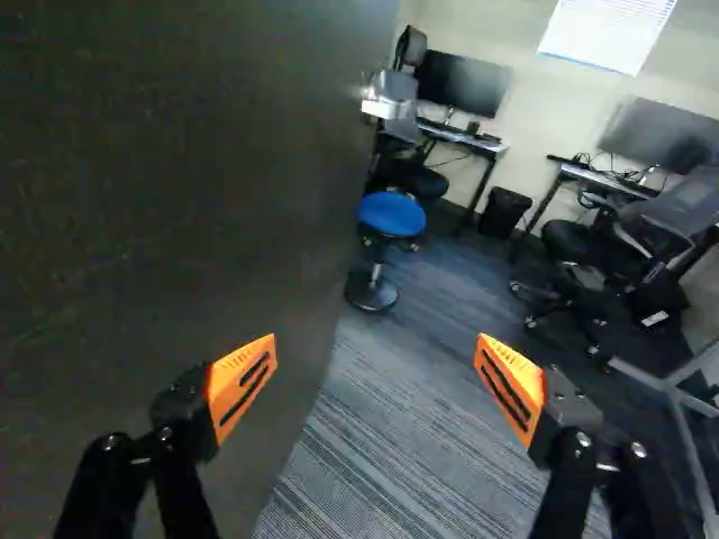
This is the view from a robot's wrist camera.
camera proximity the dark bin seen at x=504, y=210 vs the handle seen at x=385, y=107 ... the handle
the blue-topped stool seen at x=392, y=212 z distance from camera ... 3.9 feet
the dark bin seen at x=504, y=210 span across ... 1.0 feet
the handle seen at x=385, y=107 to the blue-topped stool seen at x=392, y=212 straight line ... 2.6 feet
